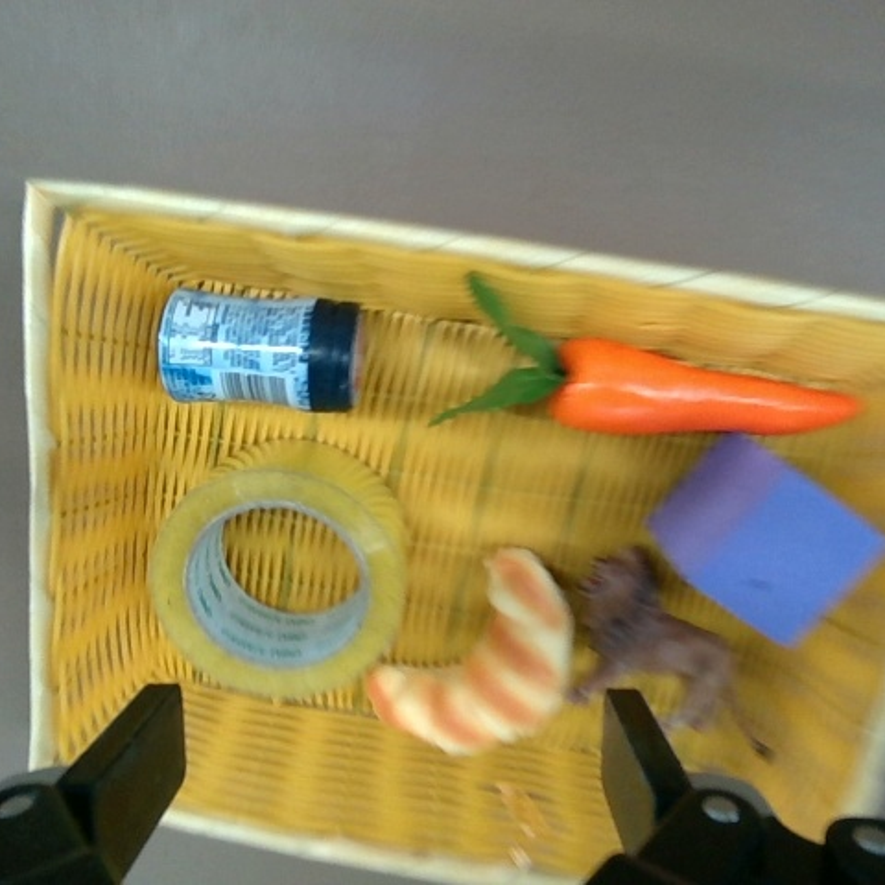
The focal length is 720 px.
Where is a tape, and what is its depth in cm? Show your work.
Pixel: (251, 646)
Edges: (188, 657), (386, 488)
Size in the image = sqrt((386 - 188)**2 + (657 - 488)**2) = 260 px
Real size ~ 11.8 cm
Depth = focal length * real size / size in the image = 720 * 11.8 / 260 = 32.7 cm
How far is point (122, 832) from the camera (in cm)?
12.2
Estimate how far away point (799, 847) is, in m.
0.10
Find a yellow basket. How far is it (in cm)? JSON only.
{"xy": [308, 778], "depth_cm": 36.0}
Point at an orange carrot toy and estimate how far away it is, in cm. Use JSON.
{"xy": [603, 386], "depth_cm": 30.1}
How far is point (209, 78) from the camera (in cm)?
31.0
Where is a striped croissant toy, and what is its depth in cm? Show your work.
Pixel: (493, 699)
Edges: (418, 736), (562, 596)
Size in the image = sqrt((562 - 418)**2 + (736 - 596)**2) = 201 px
Real size ~ 10.1 cm
Depth = focal length * real size / size in the image = 720 * 10.1 / 201 = 36.2 cm
